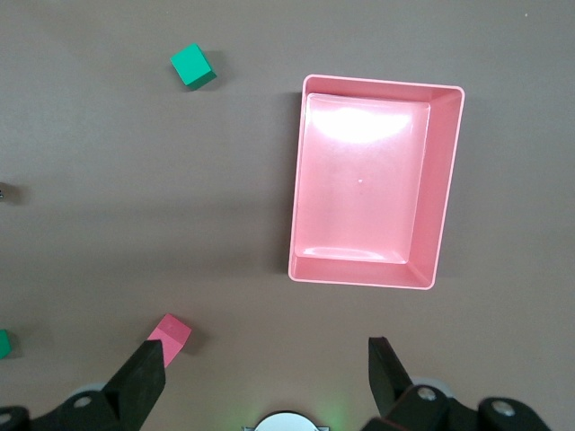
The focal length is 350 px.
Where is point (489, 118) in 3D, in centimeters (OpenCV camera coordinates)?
(35.7, -17.7, 61.7)

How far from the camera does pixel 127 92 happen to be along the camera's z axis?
24.12 inches

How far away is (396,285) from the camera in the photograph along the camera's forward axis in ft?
1.938

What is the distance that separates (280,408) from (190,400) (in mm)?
195

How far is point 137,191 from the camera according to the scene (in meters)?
0.650

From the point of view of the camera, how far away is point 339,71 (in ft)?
1.977

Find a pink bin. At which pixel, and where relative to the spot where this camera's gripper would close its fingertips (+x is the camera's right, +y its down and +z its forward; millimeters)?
[446,180], offset (264, -120, 397)

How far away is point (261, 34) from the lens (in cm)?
59.1

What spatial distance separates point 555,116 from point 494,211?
0.195m

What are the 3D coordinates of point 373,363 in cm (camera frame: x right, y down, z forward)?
(3.4, 6.0, 14.2)

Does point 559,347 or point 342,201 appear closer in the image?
point 342,201

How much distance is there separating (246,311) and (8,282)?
1.579ft

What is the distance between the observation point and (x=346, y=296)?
2.272ft

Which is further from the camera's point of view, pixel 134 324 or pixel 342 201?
pixel 134 324

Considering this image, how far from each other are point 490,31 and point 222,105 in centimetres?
47.9

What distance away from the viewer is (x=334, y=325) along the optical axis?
70.6cm

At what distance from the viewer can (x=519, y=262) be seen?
2.213 feet
